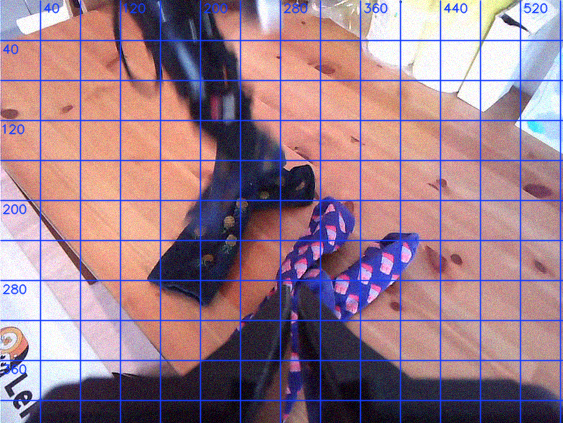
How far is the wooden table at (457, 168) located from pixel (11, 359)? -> 603 millimetres.
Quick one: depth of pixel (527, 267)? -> 503 millimetres.
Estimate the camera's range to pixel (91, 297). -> 1191 millimetres.
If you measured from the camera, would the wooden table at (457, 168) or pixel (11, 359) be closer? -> Pixel (11, 359).
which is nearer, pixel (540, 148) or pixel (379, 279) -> Pixel (379, 279).
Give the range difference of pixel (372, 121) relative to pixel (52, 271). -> -581 millimetres.
